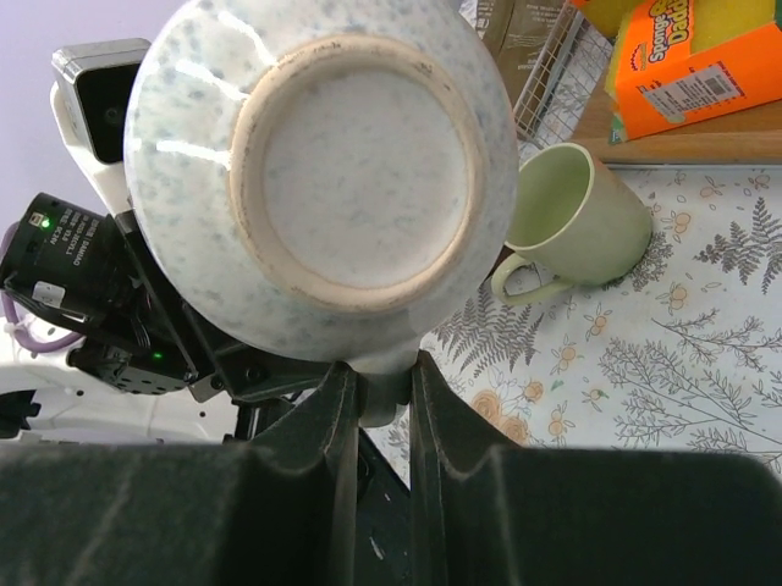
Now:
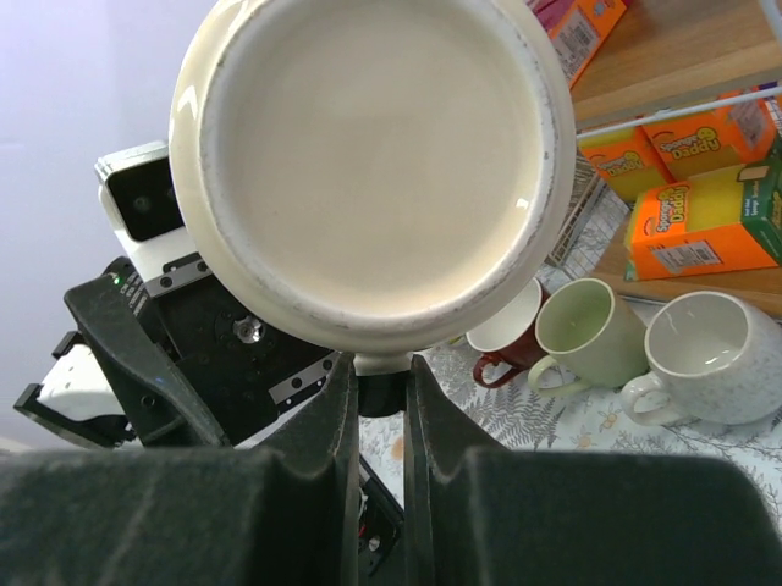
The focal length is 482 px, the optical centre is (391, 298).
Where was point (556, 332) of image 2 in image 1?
[522, 222]
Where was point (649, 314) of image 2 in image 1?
[642, 183]
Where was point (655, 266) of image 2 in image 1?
[649, 116]
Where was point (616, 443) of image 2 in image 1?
[606, 354]
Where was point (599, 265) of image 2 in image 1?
[578, 129]
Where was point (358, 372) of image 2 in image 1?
on the gripper
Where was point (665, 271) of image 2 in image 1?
[662, 121]
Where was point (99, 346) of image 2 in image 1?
moved
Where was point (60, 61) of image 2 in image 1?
out of view
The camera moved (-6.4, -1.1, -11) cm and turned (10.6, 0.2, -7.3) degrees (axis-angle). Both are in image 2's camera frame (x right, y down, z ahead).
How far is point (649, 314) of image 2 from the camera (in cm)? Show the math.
In image 1: (642, 183)
Lens distortion: small
Without the rotation = (642, 183) rotated by (-10.6, -0.2, 7.3) degrees = (642, 306)
Parallax in y = 306 - 314 = -8 px, too small to triangulate
Depth by eye: about 51.0 cm
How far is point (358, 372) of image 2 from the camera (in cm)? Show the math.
In image 1: it moves with the camera, so can't triangulate
Depth by eye: about 12.1 cm
